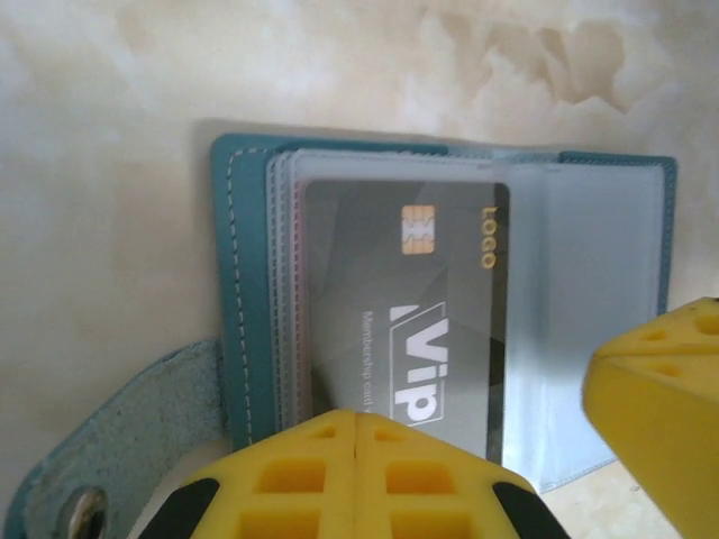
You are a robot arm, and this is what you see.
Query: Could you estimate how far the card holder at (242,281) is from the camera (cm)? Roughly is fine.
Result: 9
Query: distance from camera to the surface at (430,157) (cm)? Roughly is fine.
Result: 10
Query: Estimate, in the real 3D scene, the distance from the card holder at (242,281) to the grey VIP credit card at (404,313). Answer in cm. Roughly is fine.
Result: 4
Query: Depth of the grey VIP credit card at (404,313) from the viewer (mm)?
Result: 102
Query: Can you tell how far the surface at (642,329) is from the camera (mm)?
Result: 103
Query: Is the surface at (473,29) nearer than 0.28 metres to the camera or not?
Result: Yes
